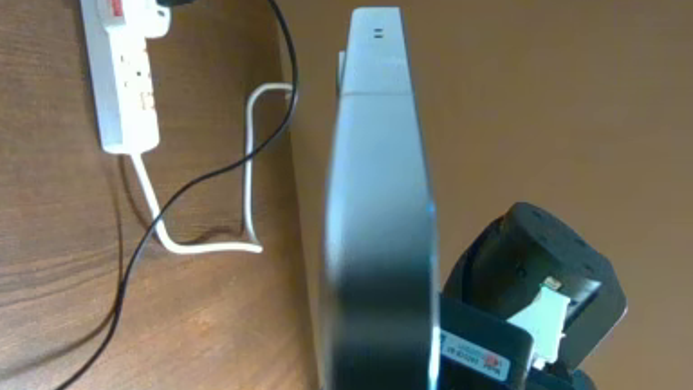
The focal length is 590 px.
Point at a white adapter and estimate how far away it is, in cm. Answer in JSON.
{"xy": [123, 17], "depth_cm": 48.6}
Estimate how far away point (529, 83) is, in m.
0.874
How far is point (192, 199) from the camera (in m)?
0.664
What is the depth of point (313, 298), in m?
1.019
